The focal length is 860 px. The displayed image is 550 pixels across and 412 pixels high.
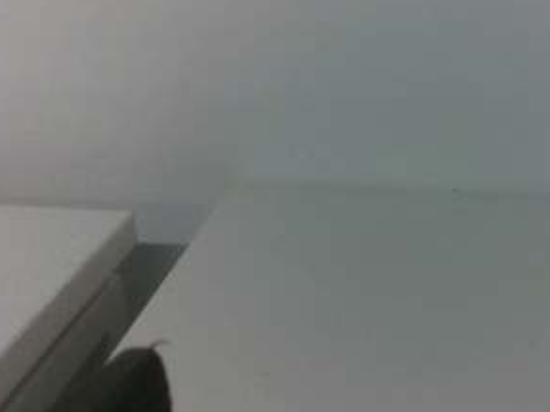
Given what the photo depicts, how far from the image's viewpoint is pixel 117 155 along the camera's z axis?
0.689m

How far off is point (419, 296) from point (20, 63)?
35.2 centimetres

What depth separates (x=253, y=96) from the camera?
0.644 metres

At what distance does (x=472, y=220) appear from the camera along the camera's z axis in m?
0.601

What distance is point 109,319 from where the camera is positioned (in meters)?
0.609

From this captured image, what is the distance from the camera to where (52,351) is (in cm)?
53.9

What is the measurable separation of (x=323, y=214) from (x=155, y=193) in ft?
0.483

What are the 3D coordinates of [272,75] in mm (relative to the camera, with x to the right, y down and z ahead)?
(-2, -95, 634)

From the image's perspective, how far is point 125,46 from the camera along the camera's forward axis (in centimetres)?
64.9

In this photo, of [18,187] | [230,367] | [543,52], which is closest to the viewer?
[230,367]

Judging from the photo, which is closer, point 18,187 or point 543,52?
point 543,52

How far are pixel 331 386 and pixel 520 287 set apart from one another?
147mm

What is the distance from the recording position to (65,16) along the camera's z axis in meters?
0.648

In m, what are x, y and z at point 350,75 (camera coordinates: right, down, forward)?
(0.054, -0.094, 0.619)

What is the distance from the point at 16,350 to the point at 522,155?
357 mm

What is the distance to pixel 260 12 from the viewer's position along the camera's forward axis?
61.5 cm

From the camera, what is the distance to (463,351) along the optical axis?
459 millimetres

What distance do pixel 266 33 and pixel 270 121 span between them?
0.067 metres

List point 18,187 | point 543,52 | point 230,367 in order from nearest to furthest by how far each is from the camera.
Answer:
point 230,367
point 543,52
point 18,187

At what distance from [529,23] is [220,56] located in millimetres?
222

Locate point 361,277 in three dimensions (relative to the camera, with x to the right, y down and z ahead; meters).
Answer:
(0.054, 0.045, 0.539)

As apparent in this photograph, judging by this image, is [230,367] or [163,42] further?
[163,42]

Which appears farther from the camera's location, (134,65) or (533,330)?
(134,65)
